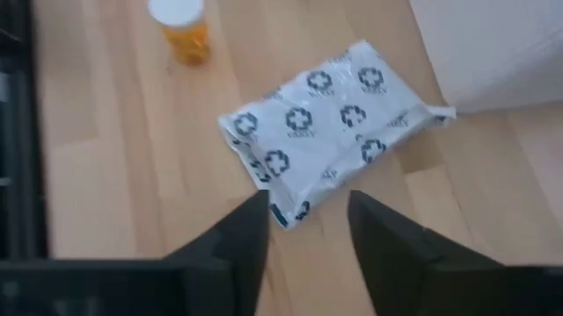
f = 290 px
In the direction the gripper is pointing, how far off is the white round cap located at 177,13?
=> 0.167 metres
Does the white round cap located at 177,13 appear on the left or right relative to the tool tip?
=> left
